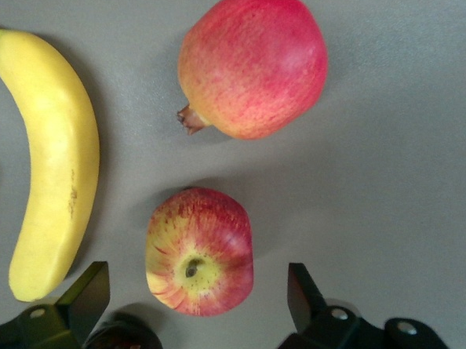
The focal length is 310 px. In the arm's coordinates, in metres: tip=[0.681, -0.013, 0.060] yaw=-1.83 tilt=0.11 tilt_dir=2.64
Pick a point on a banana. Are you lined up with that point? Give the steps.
Banana: at (49, 158)
Going straight down, the gripper lands at: (199, 273)
Offset right in the picture ≈ -0.088 m
Offset up in the picture ≈ 0.064 m
Picture right, in the arm's axes = (cos(yaw), sin(yaw)) = (cos(-1.83), sin(-1.83)) = (-0.256, -0.967)
Picture up, in the arm's axes = (-sin(yaw), cos(yaw)) = (0.967, -0.256)
Move = offset right · picture right + offset up · picture up = -0.088 · (-0.256, -0.967) + 0.064 · (0.967, -0.256) = (0.084, 0.069) m
Target = tip + move = (0.681, -0.013) + (0.084, 0.069) = (0.765, 0.056) m
Length of the move = √(0.084² + 0.069²) = 0.109 m
Lined up (within 0.02 m)? 0.109 ≥ 0.02, so no
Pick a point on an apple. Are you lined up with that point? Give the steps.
Apple: at (198, 251)
Going straight down, the gripper lands at: (199, 273)
Offset right in the picture ≈ 0.000 m
Offset up in the picture ≈ 0.015 m
Picture right, in the arm's axes = (cos(yaw), sin(yaw)) = (cos(-1.83), sin(-1.83)) = (-0.256, -0.967)
Picture up, in the arm's axes = (-sin(yaw), cos(yaw)) = (0.967, -0.256)
Move = offset right · picture right + offset up · picture up = 0.000 · (-0.256, -0.967) + 0.015 · (0.967, -0.256) = (0.015, -0.004) m
Target = tip + move = (0.681, -0.013) + (0.015, -0.004) = (0.696, -0.017) m
Length of the move = √(0.015² + (-0.004)²) = 0.016 m
Lined up (within 0.02 m)? 0.016 < 0.02, so yes
